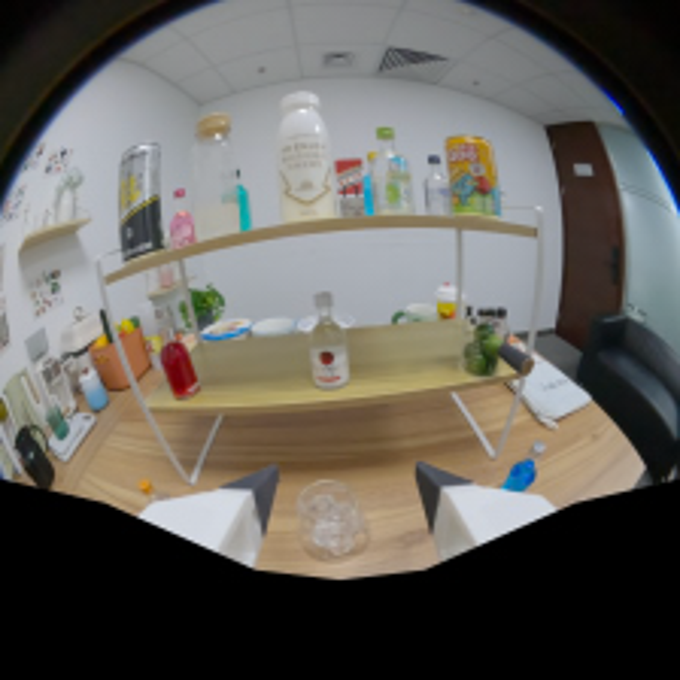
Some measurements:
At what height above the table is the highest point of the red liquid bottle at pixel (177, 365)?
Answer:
23.8 cm
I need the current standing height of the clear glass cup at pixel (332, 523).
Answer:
7.3 cm
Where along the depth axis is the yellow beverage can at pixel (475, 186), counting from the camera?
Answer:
19.7 cm
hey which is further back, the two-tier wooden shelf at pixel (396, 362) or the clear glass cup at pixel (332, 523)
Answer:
the two-tier wooden shelf
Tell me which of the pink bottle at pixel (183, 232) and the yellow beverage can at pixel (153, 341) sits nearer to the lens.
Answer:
the pink bottle
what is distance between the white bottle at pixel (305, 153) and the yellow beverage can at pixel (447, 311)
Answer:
60.8 cm
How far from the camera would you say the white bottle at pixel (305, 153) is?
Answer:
18.9 cm
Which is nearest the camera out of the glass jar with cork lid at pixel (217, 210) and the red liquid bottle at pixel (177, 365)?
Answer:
the glass jar with cork lid
